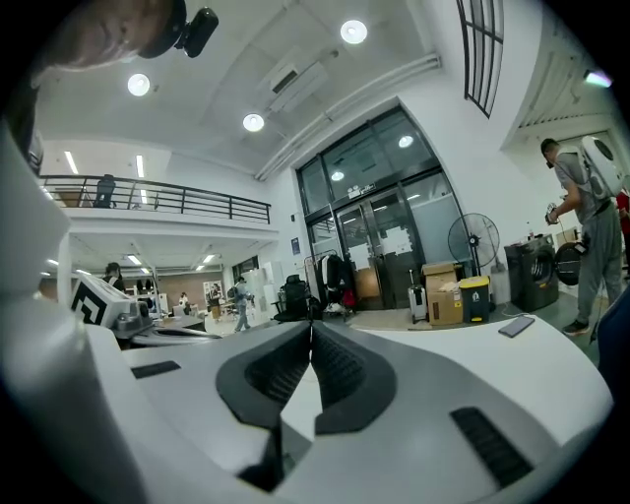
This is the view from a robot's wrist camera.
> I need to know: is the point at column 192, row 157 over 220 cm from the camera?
Yes
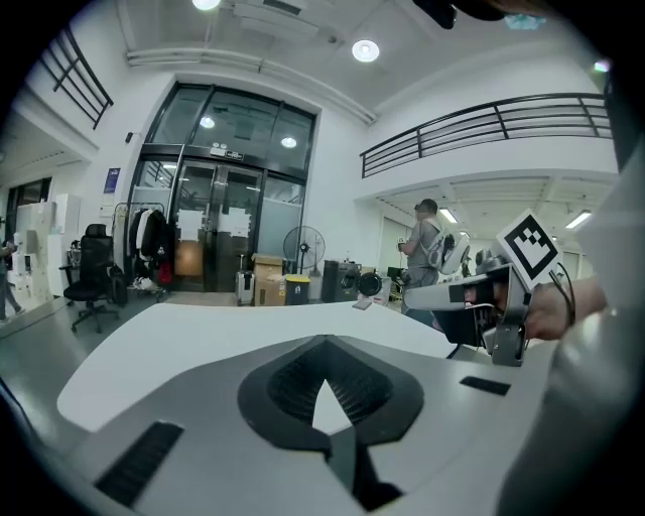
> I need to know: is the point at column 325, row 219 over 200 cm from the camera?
Yes
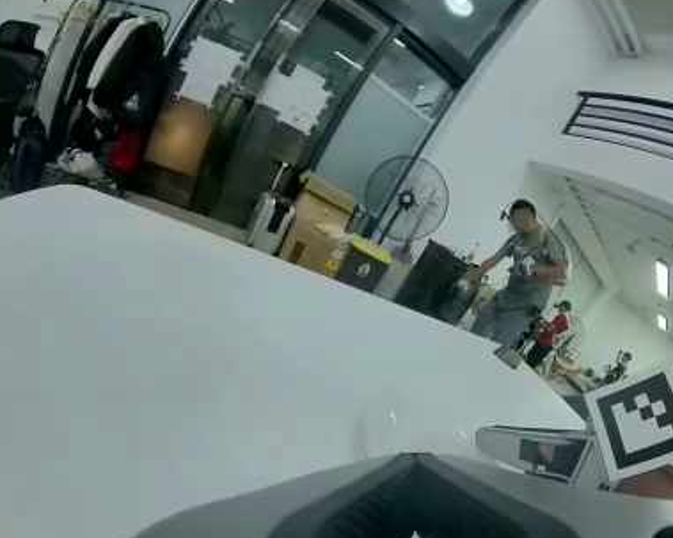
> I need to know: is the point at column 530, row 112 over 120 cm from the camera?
Yes
